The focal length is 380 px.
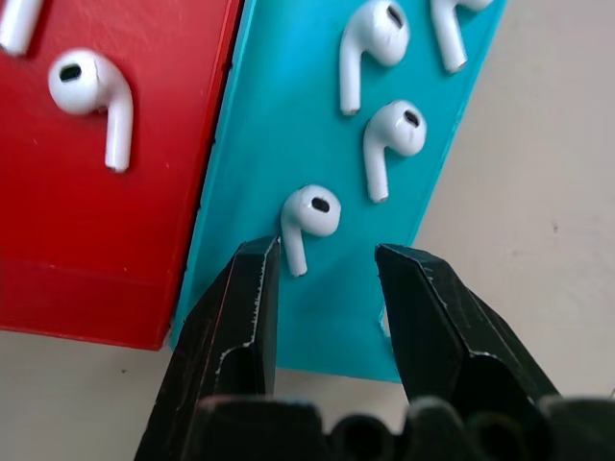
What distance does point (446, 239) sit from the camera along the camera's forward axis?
4.90 inches

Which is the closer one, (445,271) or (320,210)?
(445,271)

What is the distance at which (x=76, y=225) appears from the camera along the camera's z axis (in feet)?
0.332

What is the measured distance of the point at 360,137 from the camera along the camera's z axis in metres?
0.108

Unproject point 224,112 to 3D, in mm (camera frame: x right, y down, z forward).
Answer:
(-18, -28, 90)

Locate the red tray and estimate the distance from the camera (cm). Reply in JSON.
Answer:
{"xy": [96, 192], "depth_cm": 10.0}

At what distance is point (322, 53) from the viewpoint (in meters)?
0.100

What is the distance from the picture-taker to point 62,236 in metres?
0.102

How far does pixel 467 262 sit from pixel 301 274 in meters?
0.060

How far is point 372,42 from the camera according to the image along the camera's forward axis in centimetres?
9.6

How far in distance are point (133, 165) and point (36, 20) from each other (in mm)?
38

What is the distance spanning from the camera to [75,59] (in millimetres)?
83

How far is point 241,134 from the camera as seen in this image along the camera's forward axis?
0.101 m

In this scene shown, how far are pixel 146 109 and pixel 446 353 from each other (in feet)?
0.291

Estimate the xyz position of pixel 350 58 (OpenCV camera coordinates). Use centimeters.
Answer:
(1.3, -4.5, 9.9)

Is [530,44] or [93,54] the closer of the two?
[93,54]

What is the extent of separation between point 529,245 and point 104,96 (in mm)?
142

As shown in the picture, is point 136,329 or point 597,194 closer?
point 136,329
